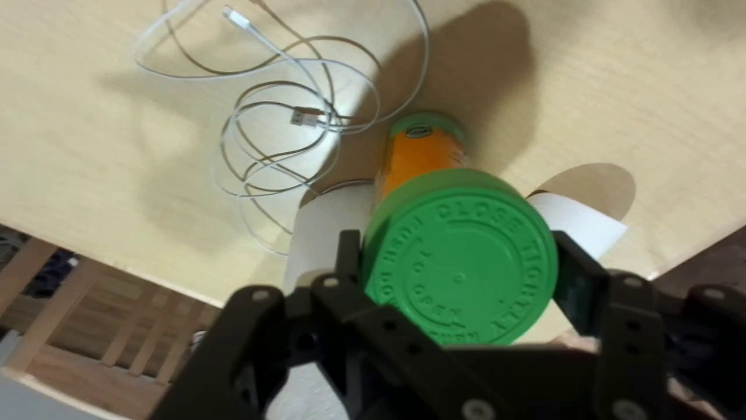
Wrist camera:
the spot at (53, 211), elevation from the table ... 0.0 cm
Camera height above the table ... 37.8 cm
